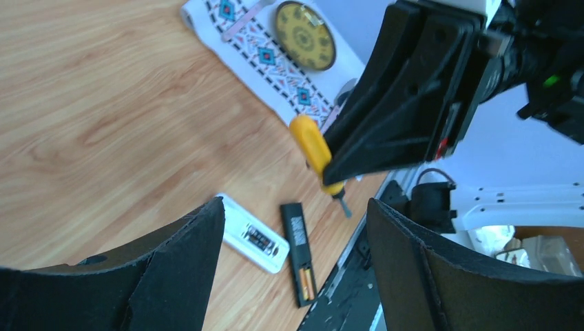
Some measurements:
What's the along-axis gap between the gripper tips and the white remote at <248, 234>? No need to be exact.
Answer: 10 cm
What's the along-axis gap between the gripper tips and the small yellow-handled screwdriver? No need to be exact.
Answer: 5 cm
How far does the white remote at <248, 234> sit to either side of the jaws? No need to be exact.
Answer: 6 cm left
